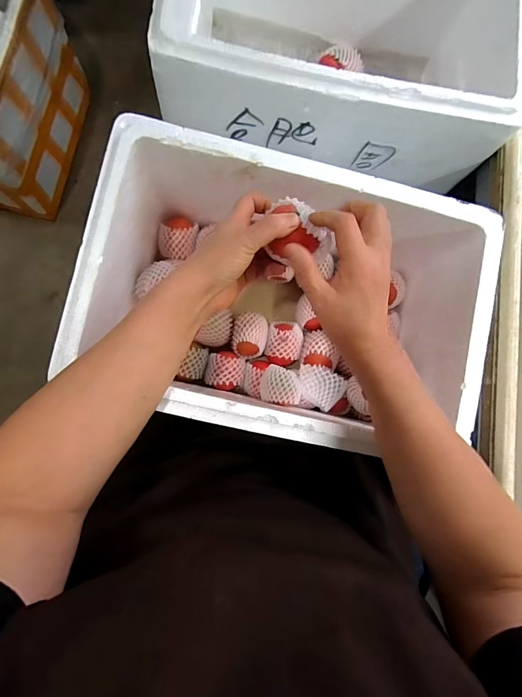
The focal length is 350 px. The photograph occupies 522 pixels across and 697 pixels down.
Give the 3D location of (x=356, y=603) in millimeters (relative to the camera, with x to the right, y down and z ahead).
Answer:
(58, 156, 215)

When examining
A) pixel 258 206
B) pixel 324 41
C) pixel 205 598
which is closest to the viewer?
pixel 205 598

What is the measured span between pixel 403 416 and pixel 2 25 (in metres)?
1.216

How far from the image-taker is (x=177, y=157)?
1.289 ft

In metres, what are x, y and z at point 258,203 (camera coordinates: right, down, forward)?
(-0.003, -0.156, 0.378)

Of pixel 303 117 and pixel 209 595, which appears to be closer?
pixel 209 595

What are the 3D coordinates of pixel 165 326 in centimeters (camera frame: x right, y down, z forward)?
(-8.6, -1.9, 31.6)

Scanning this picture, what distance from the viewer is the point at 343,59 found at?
0.579 metres

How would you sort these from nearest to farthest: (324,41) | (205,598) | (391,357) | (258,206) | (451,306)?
1. (205,598)
2. (391,357)
3. (258,206)
4. (451,306)
5. (324,41)

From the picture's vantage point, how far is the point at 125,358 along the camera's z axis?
30.1cm

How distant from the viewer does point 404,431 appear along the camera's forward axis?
0.319 metres

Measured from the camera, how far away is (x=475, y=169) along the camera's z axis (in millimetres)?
511

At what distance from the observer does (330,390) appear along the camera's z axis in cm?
49.1

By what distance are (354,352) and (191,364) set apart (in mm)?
257

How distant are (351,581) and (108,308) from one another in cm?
34.7

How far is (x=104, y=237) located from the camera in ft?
1.159

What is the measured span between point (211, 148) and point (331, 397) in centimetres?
33.9

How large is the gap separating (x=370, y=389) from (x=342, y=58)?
0.572m

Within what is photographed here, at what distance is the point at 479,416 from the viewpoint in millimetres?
441

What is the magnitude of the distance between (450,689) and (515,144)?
0.559m

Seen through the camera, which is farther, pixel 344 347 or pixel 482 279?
pixel 482 279

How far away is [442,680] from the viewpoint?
18.2cm
